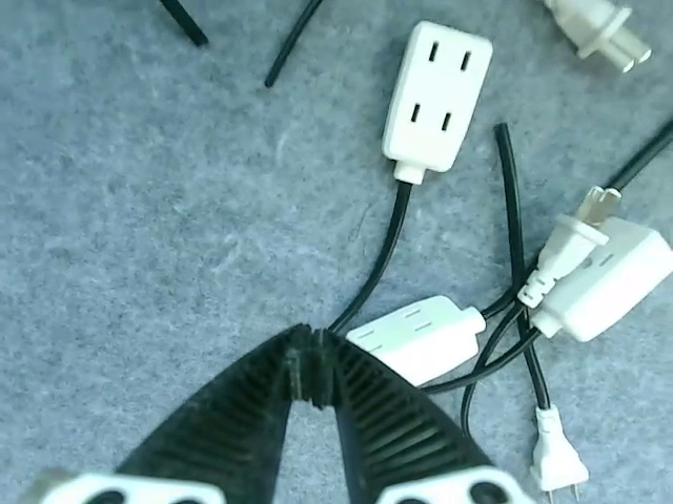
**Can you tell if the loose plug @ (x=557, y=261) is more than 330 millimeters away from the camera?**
nope

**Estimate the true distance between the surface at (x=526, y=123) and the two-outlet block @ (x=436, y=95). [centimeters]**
4.2 centimeters

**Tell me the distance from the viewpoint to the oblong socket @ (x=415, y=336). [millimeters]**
208 millimeters

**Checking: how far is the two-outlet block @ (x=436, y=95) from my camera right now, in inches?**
7.5 inches

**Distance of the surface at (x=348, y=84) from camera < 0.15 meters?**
nope

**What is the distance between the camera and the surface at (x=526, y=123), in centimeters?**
20.2 centimeters

